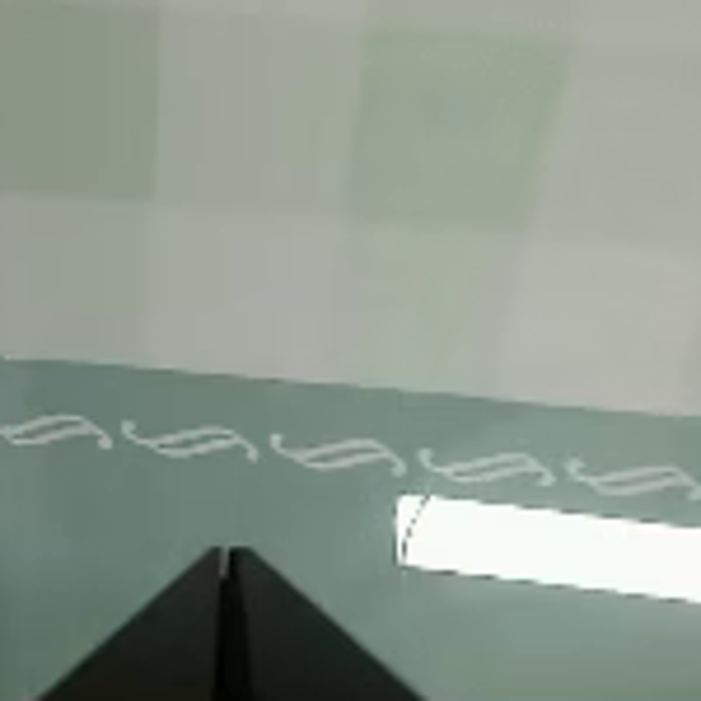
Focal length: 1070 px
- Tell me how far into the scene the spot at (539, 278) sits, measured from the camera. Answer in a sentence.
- Relative to the camera, the spot at (539, 278) sits at a depth of 251 millimeters.
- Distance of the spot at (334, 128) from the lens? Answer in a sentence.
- From where the picture was taken, the spot at (334, 128) is about 228 millimeters away.
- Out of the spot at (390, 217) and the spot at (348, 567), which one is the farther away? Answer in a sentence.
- Comparing the spot at (390, 217) with the spot at (348, 567), the object at greater depth is the spot at (348, 567).
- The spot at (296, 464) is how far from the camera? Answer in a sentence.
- As far as I can tell, the spot at (296, 464) is 274 millimeters from the camera.
